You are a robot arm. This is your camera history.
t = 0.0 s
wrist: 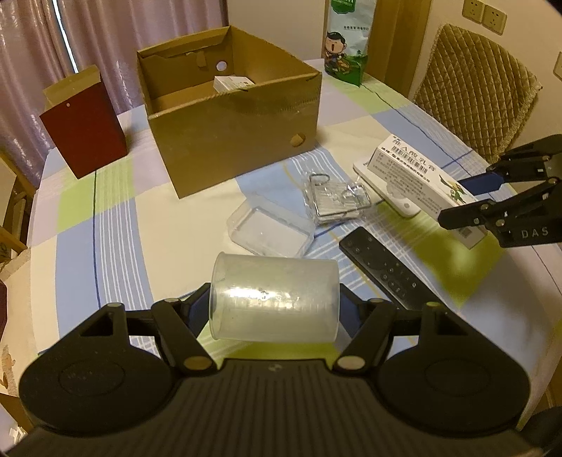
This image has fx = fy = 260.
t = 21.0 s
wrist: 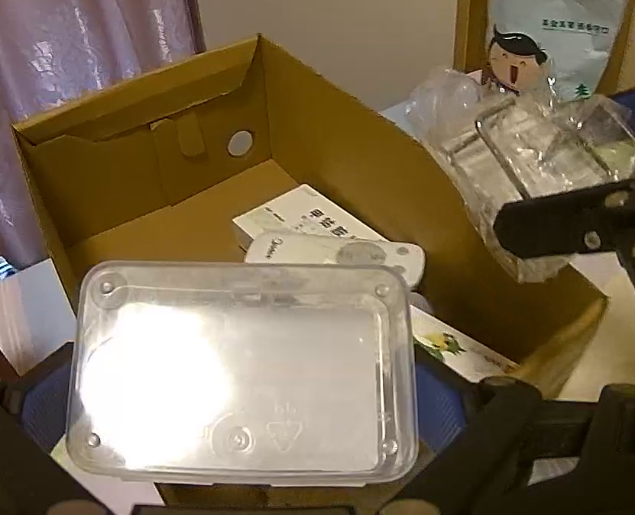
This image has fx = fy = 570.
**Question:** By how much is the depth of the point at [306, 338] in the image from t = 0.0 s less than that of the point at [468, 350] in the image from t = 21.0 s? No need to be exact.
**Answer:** 16 cm

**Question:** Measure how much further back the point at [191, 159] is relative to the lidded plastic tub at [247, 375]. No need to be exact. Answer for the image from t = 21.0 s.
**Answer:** 33 cm

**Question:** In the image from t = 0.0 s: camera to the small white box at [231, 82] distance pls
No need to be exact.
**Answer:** 43 cm

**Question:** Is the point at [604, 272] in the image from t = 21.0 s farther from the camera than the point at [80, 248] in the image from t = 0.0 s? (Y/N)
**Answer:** Y

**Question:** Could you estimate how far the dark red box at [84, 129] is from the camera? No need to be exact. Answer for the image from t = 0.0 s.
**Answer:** 30 cm

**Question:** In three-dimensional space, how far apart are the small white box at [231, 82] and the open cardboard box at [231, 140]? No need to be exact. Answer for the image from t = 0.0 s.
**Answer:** 22 cm

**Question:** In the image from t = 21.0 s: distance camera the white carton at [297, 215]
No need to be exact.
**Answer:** 42 cm

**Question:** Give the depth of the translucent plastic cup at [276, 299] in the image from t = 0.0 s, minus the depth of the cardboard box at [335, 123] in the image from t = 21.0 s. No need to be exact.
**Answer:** -26 cm

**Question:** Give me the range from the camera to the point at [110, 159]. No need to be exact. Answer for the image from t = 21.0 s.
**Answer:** 41 cm

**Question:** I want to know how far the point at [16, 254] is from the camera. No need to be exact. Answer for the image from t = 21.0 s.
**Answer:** 131 cm

